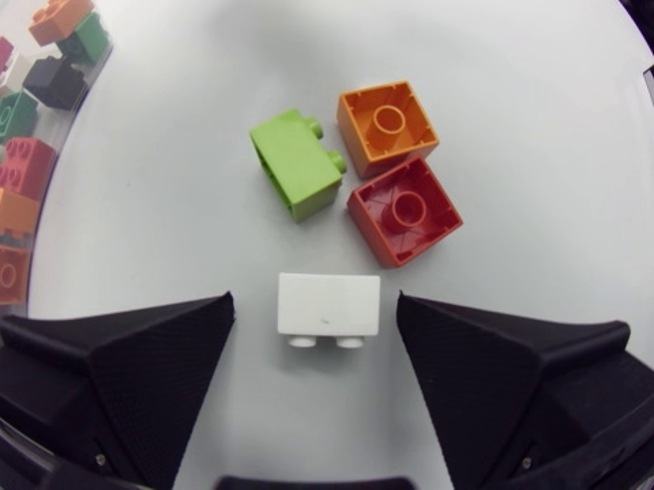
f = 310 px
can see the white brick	Yes.
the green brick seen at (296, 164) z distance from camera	98mm.
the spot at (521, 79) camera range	147mm.
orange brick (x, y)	(388, 125)
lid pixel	Lid not found.
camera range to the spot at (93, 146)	125mm.
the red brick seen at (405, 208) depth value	116mm.
